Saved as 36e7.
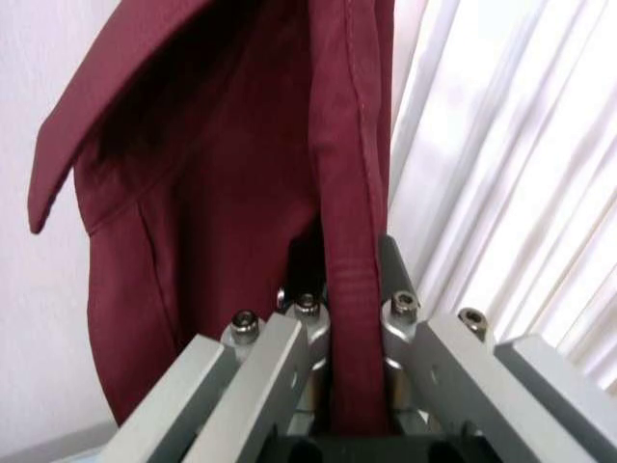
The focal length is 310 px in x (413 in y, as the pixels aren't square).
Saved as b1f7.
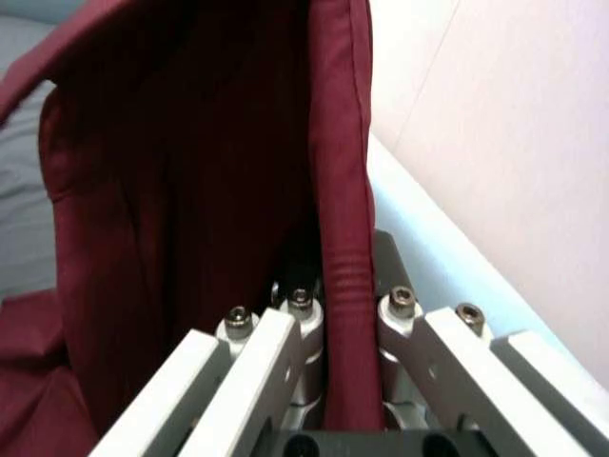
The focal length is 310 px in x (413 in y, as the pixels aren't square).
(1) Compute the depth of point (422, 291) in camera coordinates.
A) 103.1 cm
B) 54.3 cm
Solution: B
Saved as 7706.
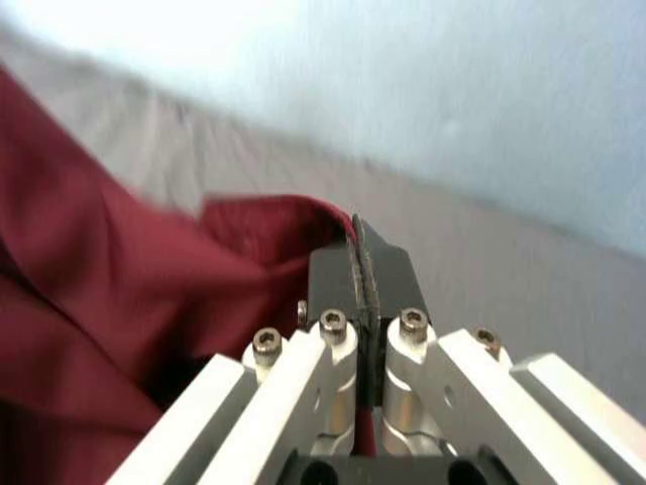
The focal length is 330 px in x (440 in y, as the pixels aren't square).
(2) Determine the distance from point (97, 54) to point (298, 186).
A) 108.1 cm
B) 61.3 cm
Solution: B
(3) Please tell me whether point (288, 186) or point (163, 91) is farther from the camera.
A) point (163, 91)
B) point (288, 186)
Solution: A
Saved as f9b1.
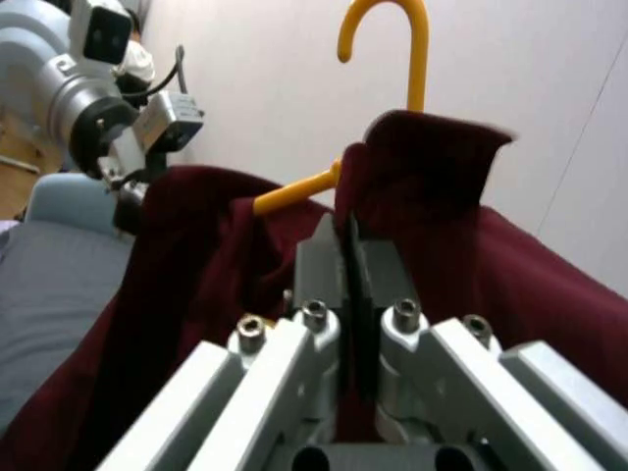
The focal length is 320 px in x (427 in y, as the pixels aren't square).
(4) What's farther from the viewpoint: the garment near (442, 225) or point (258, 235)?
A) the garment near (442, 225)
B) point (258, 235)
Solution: B
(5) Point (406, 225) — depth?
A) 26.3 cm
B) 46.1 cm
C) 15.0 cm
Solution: C
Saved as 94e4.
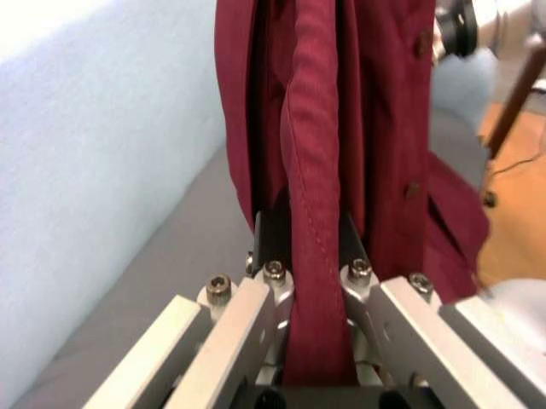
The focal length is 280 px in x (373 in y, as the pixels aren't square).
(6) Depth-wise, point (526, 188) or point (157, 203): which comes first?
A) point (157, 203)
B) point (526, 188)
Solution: A
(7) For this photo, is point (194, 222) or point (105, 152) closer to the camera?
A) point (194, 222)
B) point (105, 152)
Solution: B
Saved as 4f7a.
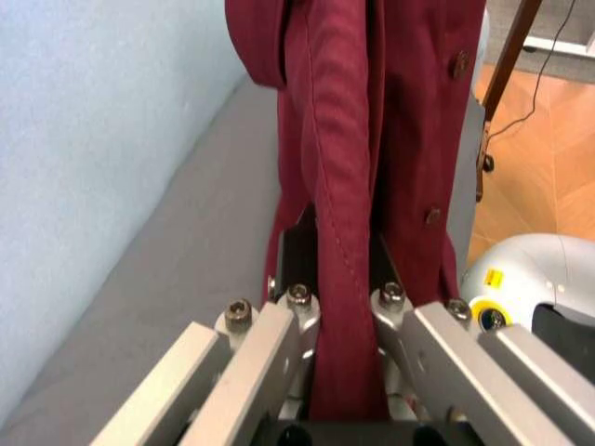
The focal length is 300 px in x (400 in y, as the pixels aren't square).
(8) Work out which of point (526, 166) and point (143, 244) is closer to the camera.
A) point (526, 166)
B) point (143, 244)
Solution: B
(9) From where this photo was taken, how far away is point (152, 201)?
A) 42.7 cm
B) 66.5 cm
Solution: B
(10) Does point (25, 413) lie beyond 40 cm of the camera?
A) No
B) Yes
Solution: B
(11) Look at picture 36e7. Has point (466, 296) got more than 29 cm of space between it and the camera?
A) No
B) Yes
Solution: B
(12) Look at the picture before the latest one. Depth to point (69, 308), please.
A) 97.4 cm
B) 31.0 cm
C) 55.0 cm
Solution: C
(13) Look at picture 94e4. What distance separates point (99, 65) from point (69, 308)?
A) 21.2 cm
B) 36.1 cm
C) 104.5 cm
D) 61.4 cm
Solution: B
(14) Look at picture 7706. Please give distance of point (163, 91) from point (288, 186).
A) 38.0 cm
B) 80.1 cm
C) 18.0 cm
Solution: A
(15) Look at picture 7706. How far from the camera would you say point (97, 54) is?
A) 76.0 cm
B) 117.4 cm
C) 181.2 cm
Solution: A
